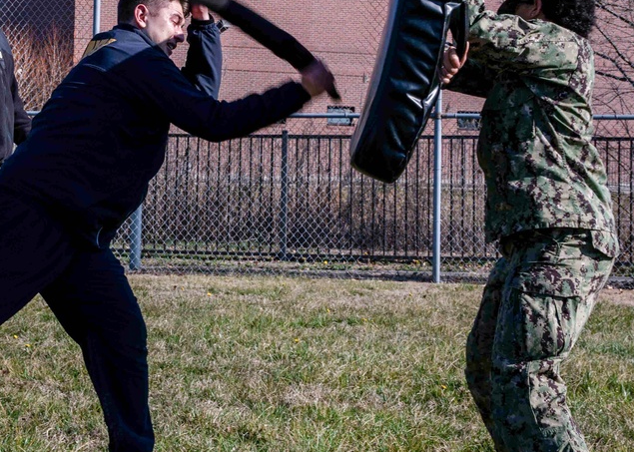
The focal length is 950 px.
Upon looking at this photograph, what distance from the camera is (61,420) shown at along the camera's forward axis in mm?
4102

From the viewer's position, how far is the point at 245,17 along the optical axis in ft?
9.51

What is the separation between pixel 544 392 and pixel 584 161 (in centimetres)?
72

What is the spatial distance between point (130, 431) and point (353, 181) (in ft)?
29.9

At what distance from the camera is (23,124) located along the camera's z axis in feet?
16.6

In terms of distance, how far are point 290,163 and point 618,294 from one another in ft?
14.6

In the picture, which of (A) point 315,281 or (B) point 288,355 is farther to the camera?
(A) point 315,281

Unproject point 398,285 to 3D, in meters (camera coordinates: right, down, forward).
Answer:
(0.80, 0.59, 9.31)

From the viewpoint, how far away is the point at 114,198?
3124 millimetres

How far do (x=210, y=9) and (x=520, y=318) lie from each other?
1.39 m

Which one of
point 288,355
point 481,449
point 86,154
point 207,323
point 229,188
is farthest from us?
point 229,188

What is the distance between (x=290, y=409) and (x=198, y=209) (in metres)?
7.34

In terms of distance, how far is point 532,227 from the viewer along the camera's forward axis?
9.39 feet

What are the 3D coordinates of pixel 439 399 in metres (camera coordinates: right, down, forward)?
(0.60, 0.85, 4.65)

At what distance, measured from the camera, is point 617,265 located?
34.1ft

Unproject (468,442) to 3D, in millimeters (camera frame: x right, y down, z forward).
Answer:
(630, 901, 3975)

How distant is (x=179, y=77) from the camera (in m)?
3.06

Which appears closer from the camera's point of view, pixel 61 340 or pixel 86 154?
pixel 86 154

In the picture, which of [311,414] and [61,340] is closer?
[311,414]

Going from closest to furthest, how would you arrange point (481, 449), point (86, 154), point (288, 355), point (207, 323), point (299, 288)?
point (86, 154) → point (481, 449) → point (288, 355) → point (207, 323) → point (299, 288)

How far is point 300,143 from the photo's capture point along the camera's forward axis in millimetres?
11677

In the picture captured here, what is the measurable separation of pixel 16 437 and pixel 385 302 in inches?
178

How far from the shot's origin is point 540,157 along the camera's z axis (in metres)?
2.90
